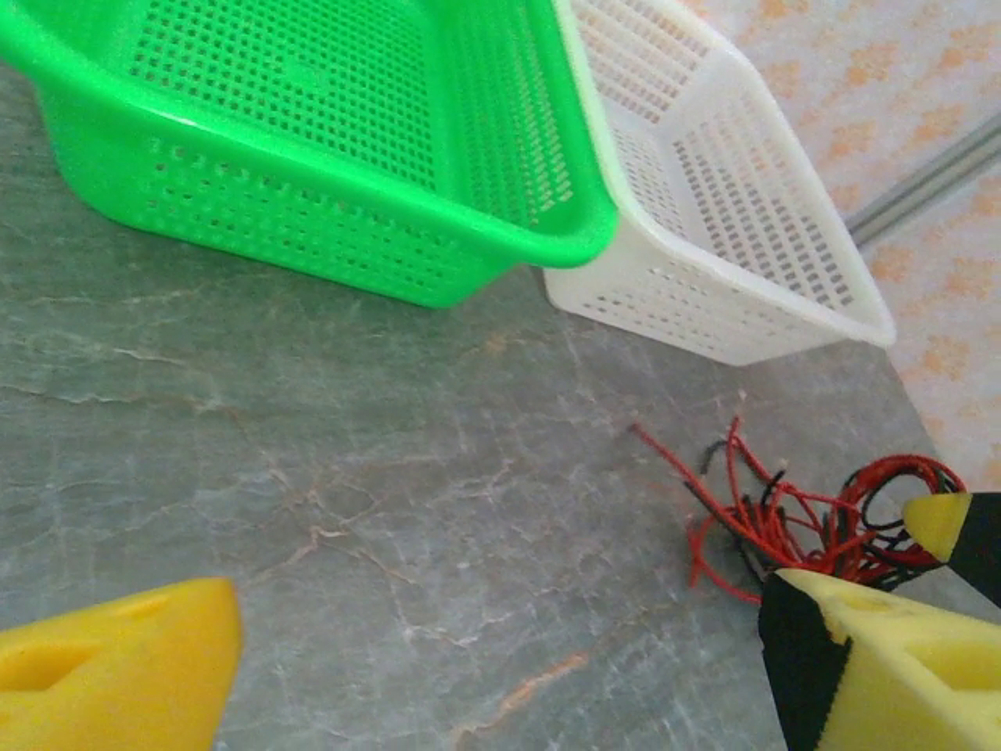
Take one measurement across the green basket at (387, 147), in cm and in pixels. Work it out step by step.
Physical span: about 23.3 cm
Opposite edges: (57, 153), (593, 153)
Span in the image = 593 - 57 = 536 px
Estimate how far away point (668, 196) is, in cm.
56.5
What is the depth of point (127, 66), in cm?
29.8
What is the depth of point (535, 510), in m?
0.31
